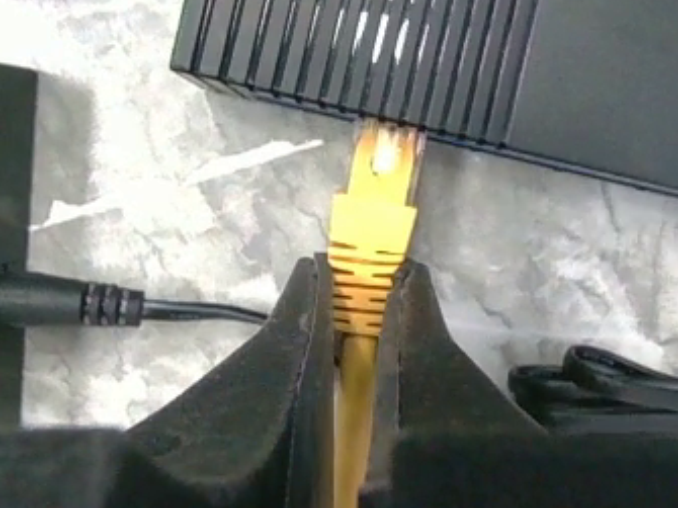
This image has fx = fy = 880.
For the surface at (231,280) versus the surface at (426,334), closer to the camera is the surface at (426,334).
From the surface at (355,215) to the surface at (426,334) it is 32mm.
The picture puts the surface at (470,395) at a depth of 90mm.
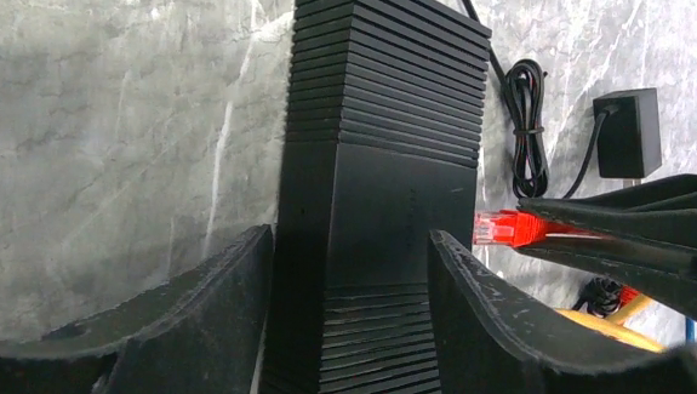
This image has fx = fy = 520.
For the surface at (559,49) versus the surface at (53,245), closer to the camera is the surface at (53,245).
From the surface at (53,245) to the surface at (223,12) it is 73mm.
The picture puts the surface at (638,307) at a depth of 302mm.
